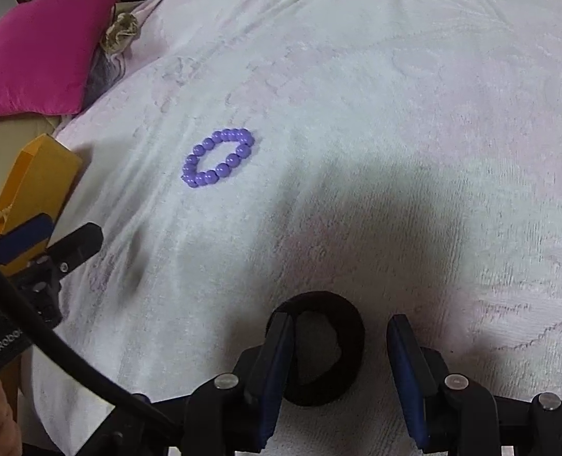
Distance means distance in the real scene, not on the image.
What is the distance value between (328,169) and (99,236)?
0.144 metres

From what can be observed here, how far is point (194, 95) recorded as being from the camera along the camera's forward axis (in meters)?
0.306

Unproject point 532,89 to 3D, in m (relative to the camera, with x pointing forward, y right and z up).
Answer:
(0.151, 0.166, 0.099)

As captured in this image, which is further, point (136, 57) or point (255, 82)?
point (136, 57)

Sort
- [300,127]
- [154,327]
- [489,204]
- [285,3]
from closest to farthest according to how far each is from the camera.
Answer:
[489,204]
[154,327]
[300,127]
[285,3]

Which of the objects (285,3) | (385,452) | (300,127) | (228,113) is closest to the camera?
(385,452)

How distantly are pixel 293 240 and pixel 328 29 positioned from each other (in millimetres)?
252

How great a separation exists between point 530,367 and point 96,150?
463 mm

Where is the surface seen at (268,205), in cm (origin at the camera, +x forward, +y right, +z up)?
(18.1, -0.7, 1.3)

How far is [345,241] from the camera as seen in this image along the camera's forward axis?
0.490ft

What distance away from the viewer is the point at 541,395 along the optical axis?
0.055 metres

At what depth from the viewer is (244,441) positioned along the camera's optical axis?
0.067m

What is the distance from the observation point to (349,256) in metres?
0.145

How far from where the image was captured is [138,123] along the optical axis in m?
0.336

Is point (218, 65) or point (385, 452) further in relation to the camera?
point (218, 65)

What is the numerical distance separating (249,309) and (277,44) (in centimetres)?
28.3

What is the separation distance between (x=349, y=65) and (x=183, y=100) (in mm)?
180

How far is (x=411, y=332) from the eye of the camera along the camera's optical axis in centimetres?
9.7

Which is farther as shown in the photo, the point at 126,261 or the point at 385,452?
the point at 126,261

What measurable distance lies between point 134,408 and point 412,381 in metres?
0.072

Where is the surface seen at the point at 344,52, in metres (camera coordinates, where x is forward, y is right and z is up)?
(0.242, 0.049, 0.153)

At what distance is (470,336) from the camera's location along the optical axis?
10.5 centimetres

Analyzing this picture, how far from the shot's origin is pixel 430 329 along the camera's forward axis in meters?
0.114
